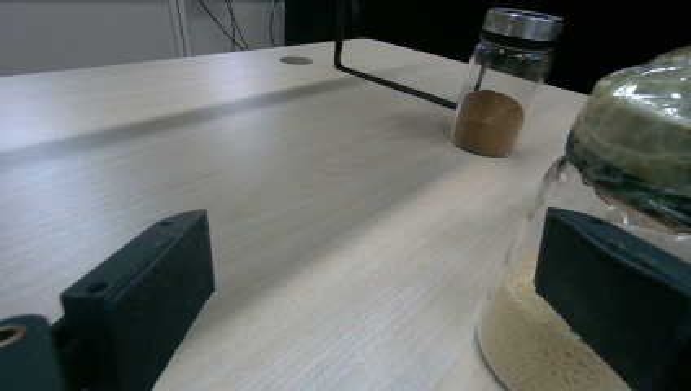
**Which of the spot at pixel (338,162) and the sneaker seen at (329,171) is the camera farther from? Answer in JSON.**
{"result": null}

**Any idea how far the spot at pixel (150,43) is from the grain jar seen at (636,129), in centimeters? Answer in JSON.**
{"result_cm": 173.5}

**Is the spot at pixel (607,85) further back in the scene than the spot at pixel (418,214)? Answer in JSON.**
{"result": false}

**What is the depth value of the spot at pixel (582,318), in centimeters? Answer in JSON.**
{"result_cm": 7.8}

